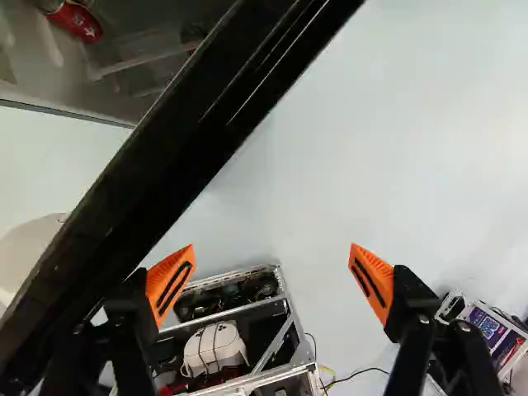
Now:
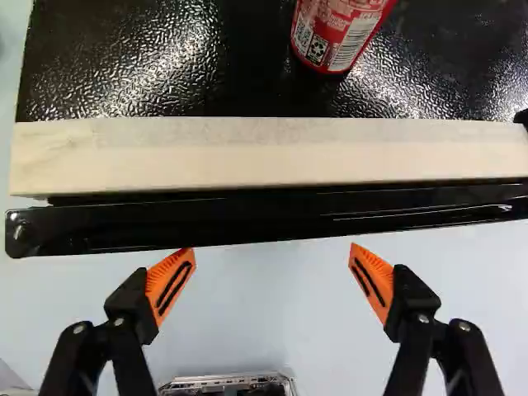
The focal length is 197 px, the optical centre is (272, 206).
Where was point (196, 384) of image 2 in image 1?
[199, 286]
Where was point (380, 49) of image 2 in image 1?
out of view
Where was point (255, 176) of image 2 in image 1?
out of view
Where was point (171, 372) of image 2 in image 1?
hidden
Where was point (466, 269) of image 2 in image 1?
[450, 136]
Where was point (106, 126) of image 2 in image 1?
out of view
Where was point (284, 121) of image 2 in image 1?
out of view
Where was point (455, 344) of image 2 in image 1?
on the gripper
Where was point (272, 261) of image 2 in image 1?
[240, 169]
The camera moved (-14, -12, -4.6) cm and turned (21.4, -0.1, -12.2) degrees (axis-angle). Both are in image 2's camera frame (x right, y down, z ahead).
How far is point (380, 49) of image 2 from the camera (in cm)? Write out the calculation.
In image 1: out of view, so can't triangulate
Depth ≈ 16.2 cm
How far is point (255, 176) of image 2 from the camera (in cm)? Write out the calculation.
In image 1: out of view, so can't triangulate
Depth ≈ 13.8 cm
